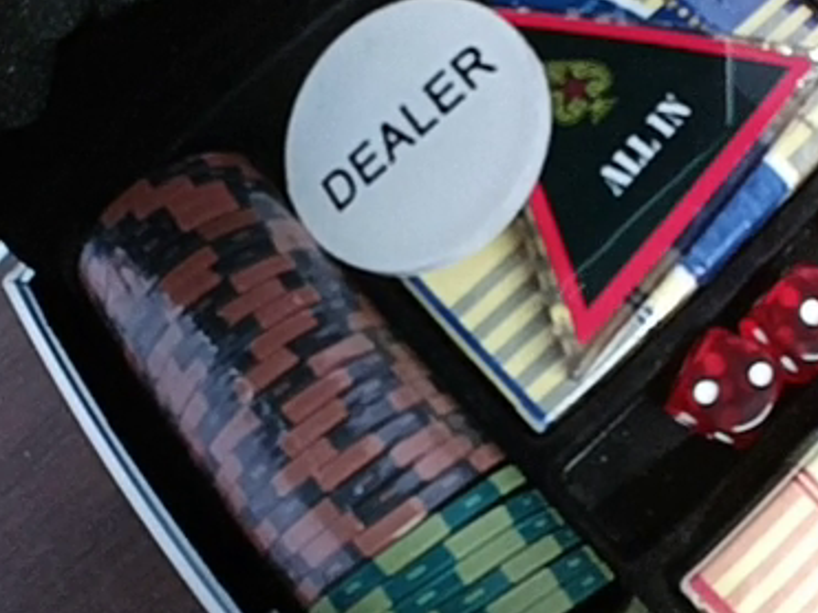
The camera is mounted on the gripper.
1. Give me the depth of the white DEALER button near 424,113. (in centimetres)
~11.5 centimetres
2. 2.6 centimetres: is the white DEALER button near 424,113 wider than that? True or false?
True
